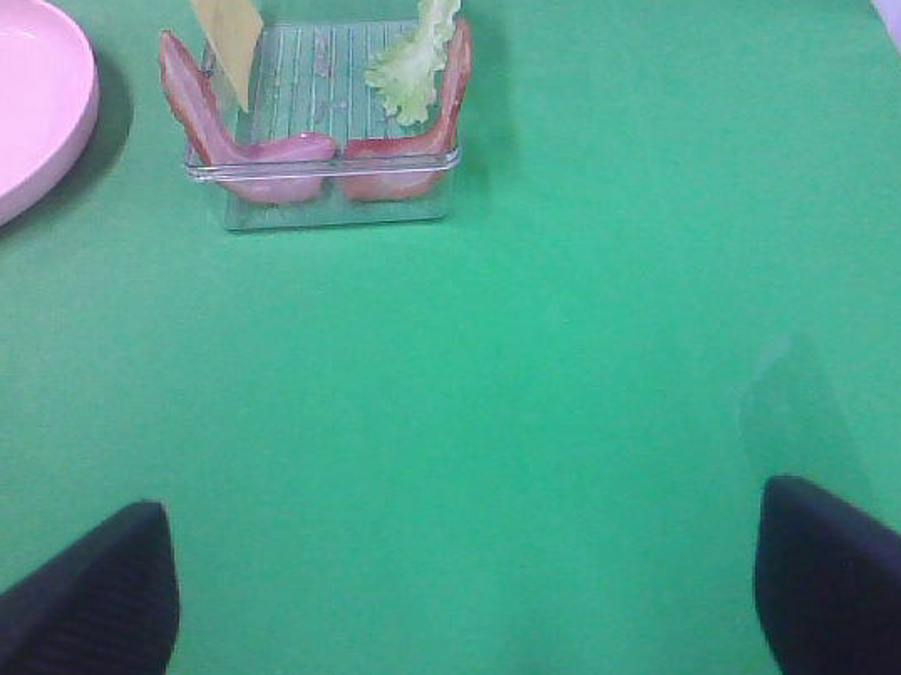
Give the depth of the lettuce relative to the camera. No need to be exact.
50 centimetres

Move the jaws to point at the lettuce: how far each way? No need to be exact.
2 centimetres to the left, 4 centimetres up

